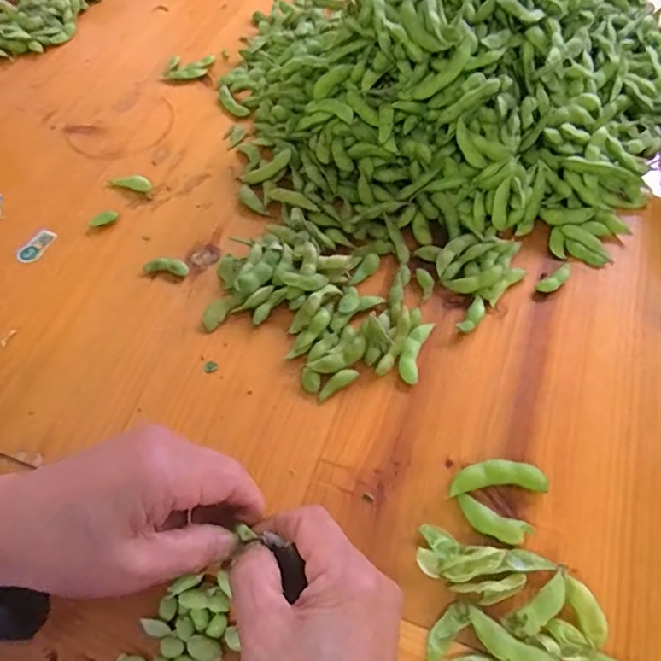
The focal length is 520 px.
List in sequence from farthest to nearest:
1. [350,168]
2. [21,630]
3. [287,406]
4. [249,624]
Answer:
[350,168] → [287,406] → [21,630] → [249,624]

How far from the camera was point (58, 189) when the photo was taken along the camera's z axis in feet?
1.498

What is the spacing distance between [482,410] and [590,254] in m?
0.164

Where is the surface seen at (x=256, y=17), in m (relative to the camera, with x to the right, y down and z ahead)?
(-0.082, -0.349, 0.583)

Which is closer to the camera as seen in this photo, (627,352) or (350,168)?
(627,352)

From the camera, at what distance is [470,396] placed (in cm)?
35.6

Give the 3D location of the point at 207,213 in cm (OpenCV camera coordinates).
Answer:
(-10.4, -9.8, 44.0)

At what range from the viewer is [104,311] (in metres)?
0.389

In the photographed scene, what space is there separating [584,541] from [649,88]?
388 millimetres

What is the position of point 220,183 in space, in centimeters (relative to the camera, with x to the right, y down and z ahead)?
(-9.7, -13.0, 46.2)

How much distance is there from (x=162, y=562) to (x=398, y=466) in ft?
0.496

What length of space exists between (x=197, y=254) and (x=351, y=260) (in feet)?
0.410

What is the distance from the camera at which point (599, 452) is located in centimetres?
33.3

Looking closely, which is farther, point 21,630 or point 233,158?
point 233,158

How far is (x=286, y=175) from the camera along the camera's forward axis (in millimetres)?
456

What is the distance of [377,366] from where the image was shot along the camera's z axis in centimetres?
35.8

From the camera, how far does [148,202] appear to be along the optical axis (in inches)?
17.69

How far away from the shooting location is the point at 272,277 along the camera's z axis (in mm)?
393

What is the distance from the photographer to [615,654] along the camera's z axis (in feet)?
0.914

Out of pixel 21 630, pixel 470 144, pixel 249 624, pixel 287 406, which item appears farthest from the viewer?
pixel 470 144

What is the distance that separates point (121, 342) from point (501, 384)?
0.885 feet

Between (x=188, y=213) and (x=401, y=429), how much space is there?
0.253 meters

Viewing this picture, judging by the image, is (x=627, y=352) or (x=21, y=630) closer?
(x=21, y=630)
